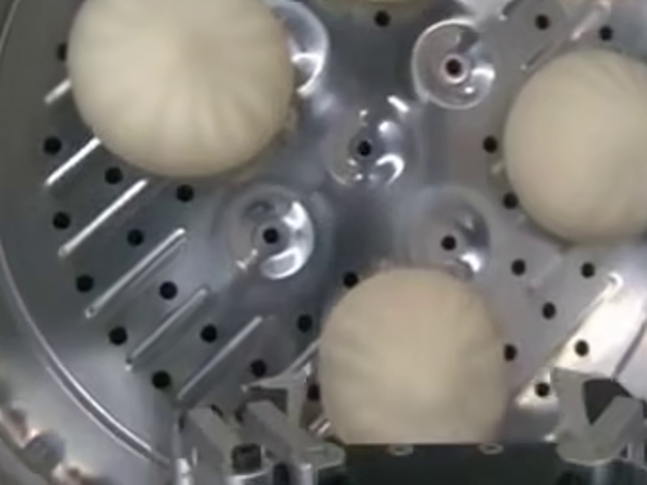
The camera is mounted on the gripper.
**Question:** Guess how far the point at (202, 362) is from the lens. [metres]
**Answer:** 0.246 metres

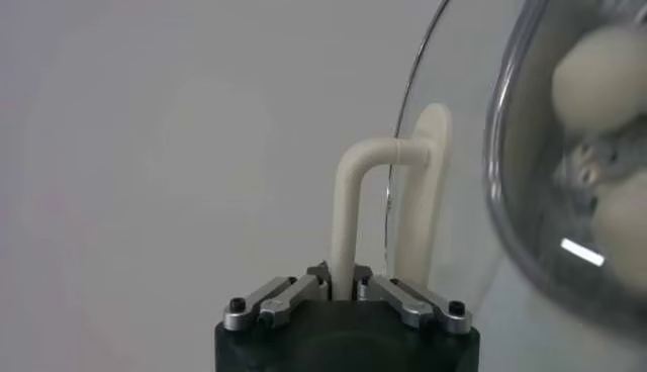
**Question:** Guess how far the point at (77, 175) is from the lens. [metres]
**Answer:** 0.601 metres

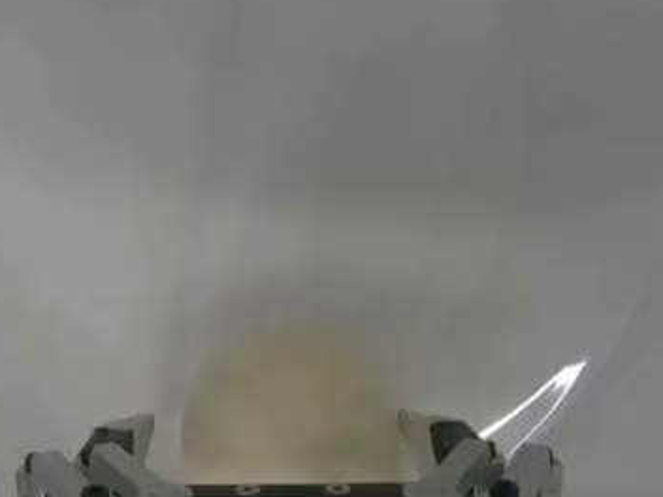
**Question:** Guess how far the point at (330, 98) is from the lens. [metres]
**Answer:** 0.224 metres

